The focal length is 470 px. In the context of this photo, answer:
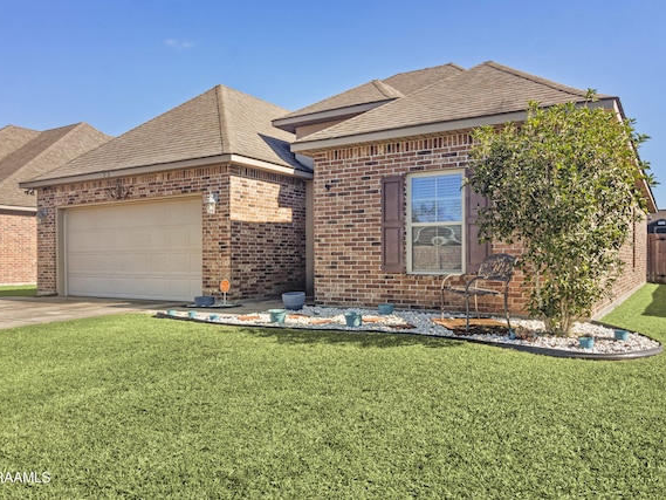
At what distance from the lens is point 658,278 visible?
17.2 m

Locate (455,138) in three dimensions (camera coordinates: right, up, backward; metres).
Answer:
(1.94, 1.76, -7.53)

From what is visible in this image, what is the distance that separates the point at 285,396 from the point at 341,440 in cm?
87

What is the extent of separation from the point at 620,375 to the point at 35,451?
169 inches

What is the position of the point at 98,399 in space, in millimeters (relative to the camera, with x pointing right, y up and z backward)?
(-1707, -1092, -3401)

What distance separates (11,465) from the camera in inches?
93.7

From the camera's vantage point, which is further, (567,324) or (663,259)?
(663,259)

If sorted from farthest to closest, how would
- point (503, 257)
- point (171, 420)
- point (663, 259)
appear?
1. point (663, 259)
2. point (503, 257)
3. point (171, 420)

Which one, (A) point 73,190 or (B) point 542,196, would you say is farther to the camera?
(A) point 73,190

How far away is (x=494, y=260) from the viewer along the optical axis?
20.6 feet

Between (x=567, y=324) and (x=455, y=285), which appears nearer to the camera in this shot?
(x=567, y=324)

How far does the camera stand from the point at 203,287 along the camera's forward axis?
10069 millimetres

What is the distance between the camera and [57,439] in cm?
269

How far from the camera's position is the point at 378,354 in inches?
187

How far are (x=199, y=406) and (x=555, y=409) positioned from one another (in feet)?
7.87

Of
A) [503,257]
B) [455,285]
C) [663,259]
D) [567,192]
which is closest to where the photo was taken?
[567,192]

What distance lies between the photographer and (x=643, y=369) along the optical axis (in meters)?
4.19

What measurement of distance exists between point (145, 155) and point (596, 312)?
32.2 ft

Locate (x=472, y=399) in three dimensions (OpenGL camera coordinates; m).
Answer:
(0.98, -1.06, -3.35)

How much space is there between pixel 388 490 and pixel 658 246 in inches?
748

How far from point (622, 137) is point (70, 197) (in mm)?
11920

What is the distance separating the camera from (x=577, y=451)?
8.36 ft

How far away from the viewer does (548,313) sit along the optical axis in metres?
5.47
